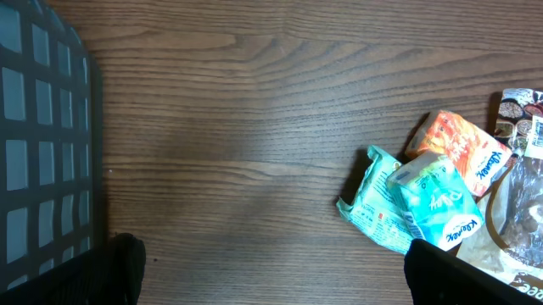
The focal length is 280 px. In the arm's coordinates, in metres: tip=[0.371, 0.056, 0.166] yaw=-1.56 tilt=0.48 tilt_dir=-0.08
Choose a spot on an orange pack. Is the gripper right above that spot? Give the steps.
Orange pack: pixel (447, 135)
Going straight down, the gripper lands at: (262, 191)
Gap right in the picture ~ 0.168 m
Gap up in the picture ~ 0.055 m
Picture right, in the arm's axes = (cos(yaw), sin(yaw)) = (cos(-1.56), sin(-1.56)) = (0.011, -1.000)
Picture up, in the arm's axes = (-sin(yaw), cos(yaw)) = (1.000, 0.011)
Move = gap right * picture right + gap up * picture up = 0.168 * (0.011, -1.000) + 0.055 * (1.000, 0.011) = (0.057, -0.167) m
Goal = tip + move = (0.371, 0.056) + (0.057, -0.167) = (0.428, -0.111) m
Length of the move = sqrt(0.057**2 + (-0.167)**2) = 0.176 m
Lined up (within 0.02 m)? 0.176 >= 0.02, so no
